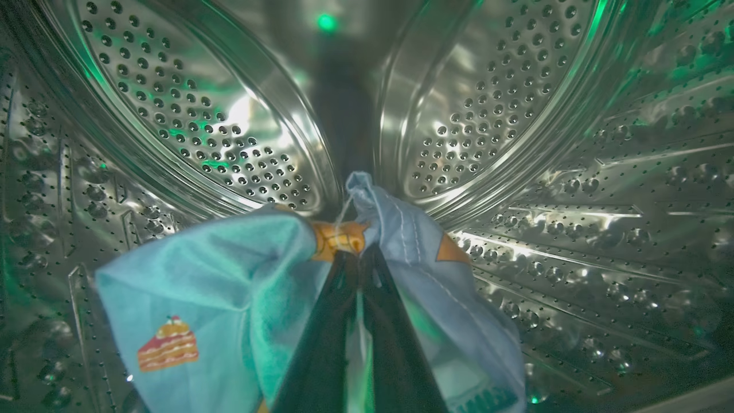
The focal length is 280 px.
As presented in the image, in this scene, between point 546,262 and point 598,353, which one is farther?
point 546,262

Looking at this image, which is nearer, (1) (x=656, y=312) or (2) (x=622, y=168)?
(1) (x=656, y=312)

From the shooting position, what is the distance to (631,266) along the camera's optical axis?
17.2 centimetres

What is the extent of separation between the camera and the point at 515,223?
0.27 metres

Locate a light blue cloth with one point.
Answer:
[229,298]

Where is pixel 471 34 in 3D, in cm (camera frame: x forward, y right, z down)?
(22.4, 8.7, -13.6)

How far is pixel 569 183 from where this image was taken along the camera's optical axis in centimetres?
23.6

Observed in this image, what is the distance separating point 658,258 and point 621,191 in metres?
0.06

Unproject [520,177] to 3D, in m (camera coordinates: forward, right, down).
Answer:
(0.268, 0.150, -0.023)

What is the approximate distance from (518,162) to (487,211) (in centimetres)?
5.7

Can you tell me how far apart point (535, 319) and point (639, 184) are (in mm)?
121

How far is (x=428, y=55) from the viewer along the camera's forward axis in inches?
9.22

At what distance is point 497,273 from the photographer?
25.6 centimetres

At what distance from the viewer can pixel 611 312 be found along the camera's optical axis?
0.17 m

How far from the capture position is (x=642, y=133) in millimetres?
192

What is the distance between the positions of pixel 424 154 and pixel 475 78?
0.269ft

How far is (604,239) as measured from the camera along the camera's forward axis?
196mm
